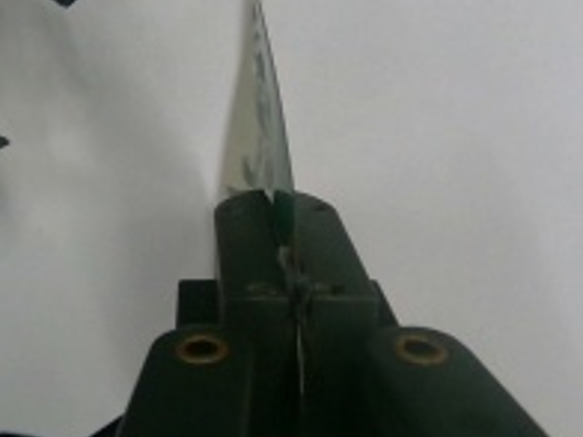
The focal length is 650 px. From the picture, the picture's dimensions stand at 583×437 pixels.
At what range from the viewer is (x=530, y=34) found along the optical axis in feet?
1.087

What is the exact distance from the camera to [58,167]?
28.3cm

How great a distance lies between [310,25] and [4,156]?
0.160 meters

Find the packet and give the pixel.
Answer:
[260, 102]

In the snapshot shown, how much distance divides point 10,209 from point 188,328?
0.228 meters

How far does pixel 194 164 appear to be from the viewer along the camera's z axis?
290 millimetres

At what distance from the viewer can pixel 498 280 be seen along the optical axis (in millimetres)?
288

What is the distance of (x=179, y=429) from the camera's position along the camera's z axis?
61mm

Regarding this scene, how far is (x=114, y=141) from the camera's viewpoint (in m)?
0.290

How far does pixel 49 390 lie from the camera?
0.826 ft

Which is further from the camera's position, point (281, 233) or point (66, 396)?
point (66, 396)

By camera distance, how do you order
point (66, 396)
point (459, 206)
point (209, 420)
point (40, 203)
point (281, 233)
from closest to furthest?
point (209, 420) → point (281, 233) → point (66, 396) → point (40, 203) → point (459, 206)

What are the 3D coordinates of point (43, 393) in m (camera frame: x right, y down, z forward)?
(-0.100, 0.071, 0.251)

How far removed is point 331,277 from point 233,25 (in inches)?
9.99

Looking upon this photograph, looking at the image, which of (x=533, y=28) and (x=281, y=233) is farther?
(x=533, y=28)

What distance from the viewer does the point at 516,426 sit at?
0.064 metres

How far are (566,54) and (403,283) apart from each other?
0.477ft

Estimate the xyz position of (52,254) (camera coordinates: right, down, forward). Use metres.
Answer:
(-0.104, 0.015, 0.269)
